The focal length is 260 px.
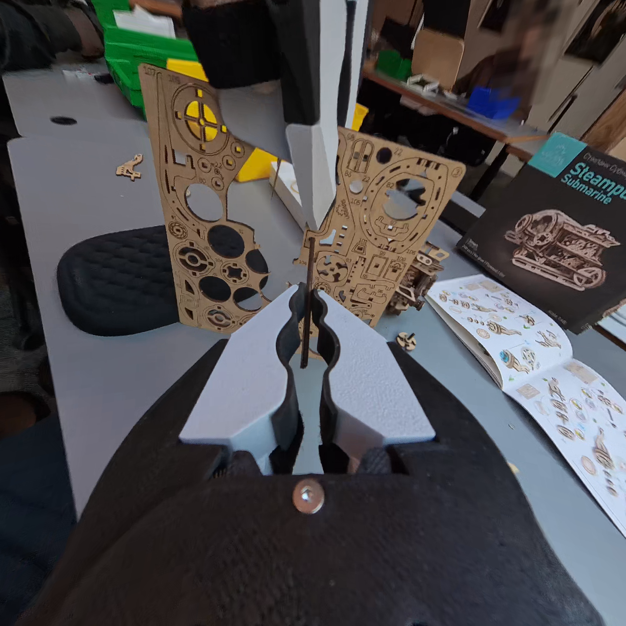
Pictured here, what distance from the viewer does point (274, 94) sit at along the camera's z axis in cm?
11.2

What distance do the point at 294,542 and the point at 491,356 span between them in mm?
304

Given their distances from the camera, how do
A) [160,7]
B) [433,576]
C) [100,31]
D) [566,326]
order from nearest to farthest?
[433,576]
[566,326]
[100,31]
[160,7]

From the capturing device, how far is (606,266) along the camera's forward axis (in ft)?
1.03

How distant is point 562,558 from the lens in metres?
0.19

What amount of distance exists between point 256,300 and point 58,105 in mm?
588

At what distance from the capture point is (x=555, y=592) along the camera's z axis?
0.137 ft

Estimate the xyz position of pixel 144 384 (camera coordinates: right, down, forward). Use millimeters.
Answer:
(-130, 55, 203)

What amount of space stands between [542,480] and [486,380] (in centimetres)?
9.0

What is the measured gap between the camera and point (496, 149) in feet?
11.16

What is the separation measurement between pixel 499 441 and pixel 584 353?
0.22m

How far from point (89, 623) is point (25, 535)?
33.8 cm

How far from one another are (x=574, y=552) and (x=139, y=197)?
0.56 metres

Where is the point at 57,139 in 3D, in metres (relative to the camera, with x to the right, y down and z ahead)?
(-0.386, -0.262, 0.398)

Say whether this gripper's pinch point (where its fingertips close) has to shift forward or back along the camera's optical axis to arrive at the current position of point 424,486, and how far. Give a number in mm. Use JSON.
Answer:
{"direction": "back", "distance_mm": 102}

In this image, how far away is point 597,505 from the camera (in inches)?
8.56

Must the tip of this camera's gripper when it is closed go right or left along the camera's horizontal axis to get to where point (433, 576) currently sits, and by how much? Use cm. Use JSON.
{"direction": "right", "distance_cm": 2.0}

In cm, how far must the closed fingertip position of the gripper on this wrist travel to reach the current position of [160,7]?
179.1

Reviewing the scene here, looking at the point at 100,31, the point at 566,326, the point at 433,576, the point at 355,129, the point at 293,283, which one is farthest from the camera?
the point at 100,31

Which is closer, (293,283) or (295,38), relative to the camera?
(295,38)

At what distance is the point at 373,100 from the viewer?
2.14 meters

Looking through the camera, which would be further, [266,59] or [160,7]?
[160,7]

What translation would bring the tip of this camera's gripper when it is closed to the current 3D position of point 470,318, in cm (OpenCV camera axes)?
(19.1, 2.0, 16.2)

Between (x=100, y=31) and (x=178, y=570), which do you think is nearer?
(x=178, y=570)

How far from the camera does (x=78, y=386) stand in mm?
193

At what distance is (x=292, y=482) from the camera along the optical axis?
0.172 ft

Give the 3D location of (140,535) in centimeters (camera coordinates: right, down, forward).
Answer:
(-3.0, 3.8, 4.5)
